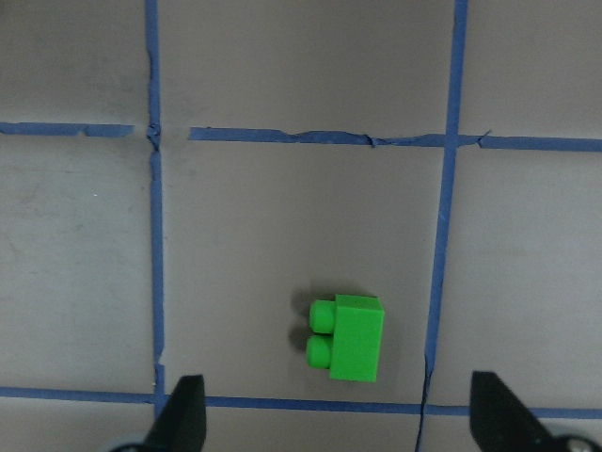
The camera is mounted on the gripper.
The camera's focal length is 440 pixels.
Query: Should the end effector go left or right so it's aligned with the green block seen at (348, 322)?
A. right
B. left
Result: A.
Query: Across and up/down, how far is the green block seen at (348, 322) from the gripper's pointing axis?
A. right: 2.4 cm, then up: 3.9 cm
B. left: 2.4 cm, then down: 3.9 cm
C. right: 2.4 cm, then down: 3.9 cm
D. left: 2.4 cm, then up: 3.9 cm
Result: C.
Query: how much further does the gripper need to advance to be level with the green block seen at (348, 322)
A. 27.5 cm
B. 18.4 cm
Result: B.
